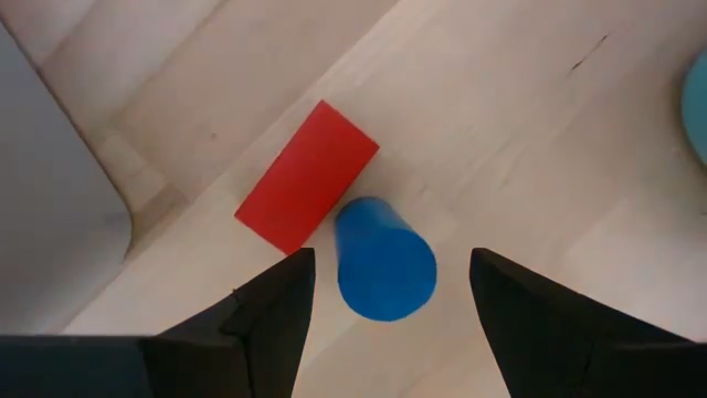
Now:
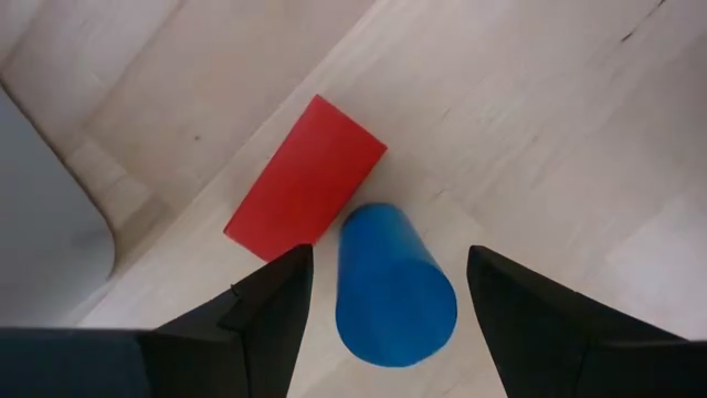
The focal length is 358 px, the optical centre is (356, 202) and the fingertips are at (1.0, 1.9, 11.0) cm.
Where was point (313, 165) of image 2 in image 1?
[315, 160]
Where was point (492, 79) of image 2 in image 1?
[469, 94]
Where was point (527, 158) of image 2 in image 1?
[497, 163]
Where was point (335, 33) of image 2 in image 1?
[340, 48]
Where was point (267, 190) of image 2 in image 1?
[275, 181]
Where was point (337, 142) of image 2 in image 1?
[337, 142]
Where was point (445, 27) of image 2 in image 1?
[434, 48]
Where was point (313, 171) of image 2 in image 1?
[315, 166]
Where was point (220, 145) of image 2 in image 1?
[233, 142]
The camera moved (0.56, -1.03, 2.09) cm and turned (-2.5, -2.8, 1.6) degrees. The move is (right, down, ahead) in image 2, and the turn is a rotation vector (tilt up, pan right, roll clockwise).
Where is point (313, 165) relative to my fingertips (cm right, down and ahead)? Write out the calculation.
Same point in image 1: (315, 160)
Lens distortion: small
With the camera's turn undone = (315, 160) rotated by (2.5, 2.8, -1.6) degrees = (331, 145)
Disparity in y = 145 - 165 = -20 px
Pixels from centre = 145 - 202 = -57 px
Depth = (focal length * move down - pixels from centre * move ahead) / disparity = (358 * (-1.03) - (-57) * 2.09) / (-20) = (-368.74 - (-119.13)) / (-20) = -249.61 / (-20) = 12.5 cm
Right of the camera = (x - centre x) * depth / focal length = (313 - 356) * 12.5 / 358 = -1.5 cm
Down from the camera = (y - centre y) * depth / focal length = (165 - 202) * 12.5 / 358 = -1.3 cm
Offset = (right, down, depth) - fingertips = (-1.5, -1.3, 12.5) - (1.0, 1.9, 11.0) = (-2.5, -3.2, 1.5) cm
Would the fingertips close on that exact spot? no
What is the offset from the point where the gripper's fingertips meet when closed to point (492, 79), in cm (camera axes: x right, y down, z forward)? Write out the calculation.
Same point in image 1: (469, 94)
Lens distortion: small
With the camera's turn undone = (469, 94) rotated by (2.5, 2.8, -1.6) degrees = (487, 71)
Disparity in y = 71 - 79 = -8 px, too small to triangulate
Estimated depth: about 13.8 cm
Right of the camera = (x - centre x) * depth / focal length = (492 - 356) * 13.8 / 358 = 5.2 cm
Down from the camera = (y - centre y) * depth / focal length = (79 - 202) * 13.8 / 358 = -4.7 cm
Offset = (right, down, depth) - fingertips = (5.2, -4.7, 13.8) - (1.0, 1.9, 11.0) = (4.2, -6.6, 2.8) cm
Would the fingertips close on that exact spot? no
